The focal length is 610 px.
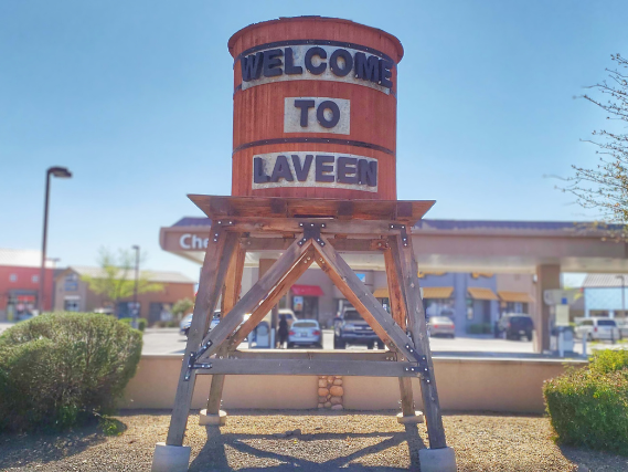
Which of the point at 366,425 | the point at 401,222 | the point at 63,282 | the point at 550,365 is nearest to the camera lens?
the point at 401,222

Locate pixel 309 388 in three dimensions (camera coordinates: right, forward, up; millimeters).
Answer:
(-76, 10547, -2613)

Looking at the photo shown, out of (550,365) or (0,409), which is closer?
(0,409)

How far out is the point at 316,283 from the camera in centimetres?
4213

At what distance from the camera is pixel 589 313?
65.6m

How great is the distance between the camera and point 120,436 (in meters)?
8.41

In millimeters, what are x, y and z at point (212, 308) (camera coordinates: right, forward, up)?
(-1171, 7085, -840)

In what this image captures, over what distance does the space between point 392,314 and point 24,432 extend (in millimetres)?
5319

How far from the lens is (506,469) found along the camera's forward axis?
6.82m

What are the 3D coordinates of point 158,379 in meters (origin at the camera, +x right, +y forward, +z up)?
(-2.70, 10.66, -2.49)

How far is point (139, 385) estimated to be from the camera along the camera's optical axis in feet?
34.9

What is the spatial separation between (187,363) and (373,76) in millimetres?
4019

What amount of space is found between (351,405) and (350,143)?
5.16m

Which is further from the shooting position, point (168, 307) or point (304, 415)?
point (168, 307)

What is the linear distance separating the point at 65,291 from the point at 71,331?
2257 inches

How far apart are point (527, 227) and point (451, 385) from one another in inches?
784

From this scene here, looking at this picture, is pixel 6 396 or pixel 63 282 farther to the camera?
pixel 63 282

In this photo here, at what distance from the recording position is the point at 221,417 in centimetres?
905

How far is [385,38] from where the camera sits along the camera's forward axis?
771 centimetres

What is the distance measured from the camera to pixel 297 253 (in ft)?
23.4

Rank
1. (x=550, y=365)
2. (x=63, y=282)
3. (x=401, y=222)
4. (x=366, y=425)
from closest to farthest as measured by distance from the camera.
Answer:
1. (x=401, y=222)
2. (x=366, y=425)
3. (x=550, y=365)
4. (x=63, y=282)

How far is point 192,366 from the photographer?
672 cm

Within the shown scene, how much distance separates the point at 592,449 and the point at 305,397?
182 inches
